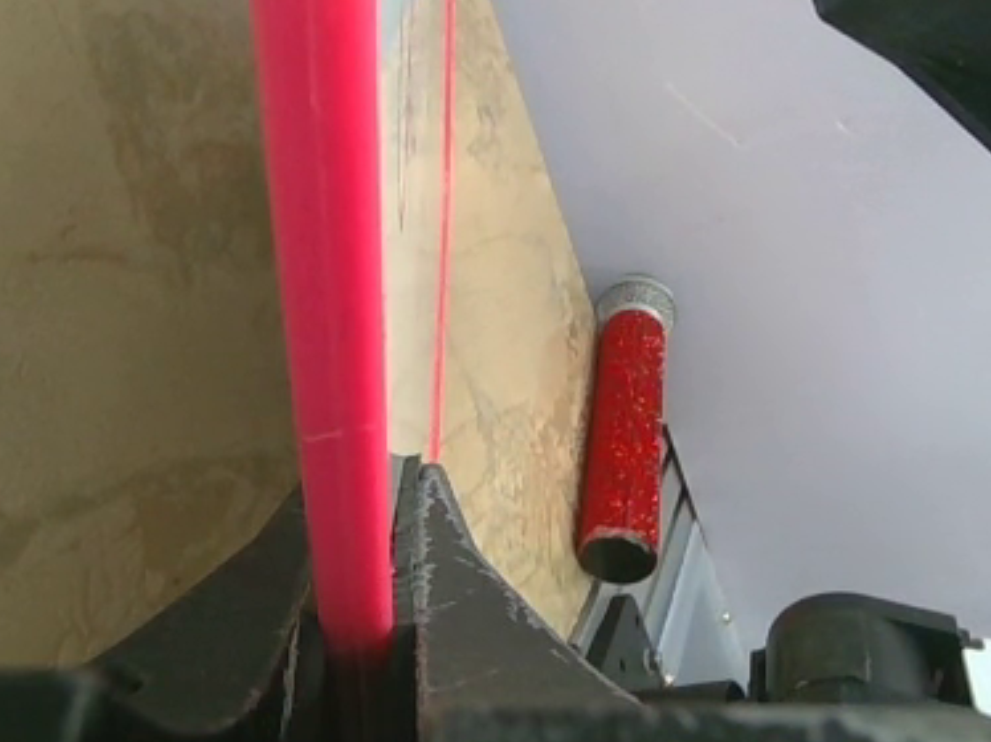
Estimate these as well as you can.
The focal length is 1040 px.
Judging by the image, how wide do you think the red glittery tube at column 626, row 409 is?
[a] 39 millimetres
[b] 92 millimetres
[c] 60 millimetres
a
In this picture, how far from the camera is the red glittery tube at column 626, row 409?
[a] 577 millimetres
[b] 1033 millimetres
a
